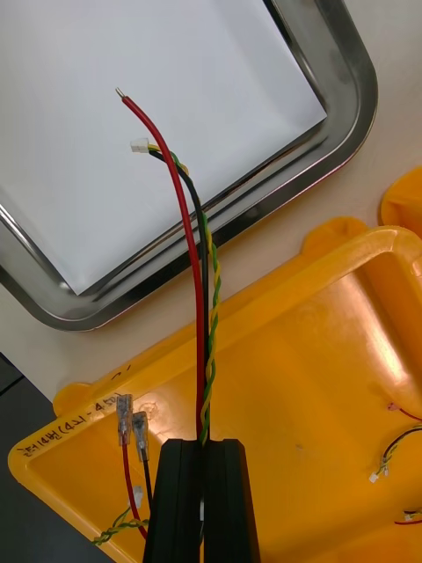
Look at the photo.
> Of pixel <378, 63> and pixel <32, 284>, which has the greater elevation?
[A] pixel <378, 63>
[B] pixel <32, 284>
[B] pixel <32, 284>
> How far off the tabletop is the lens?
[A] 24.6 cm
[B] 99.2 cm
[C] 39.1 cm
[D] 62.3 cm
[A] 24.6 cm
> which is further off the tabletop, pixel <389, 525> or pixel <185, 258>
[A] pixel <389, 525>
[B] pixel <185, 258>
[B] pixel <185, 258>
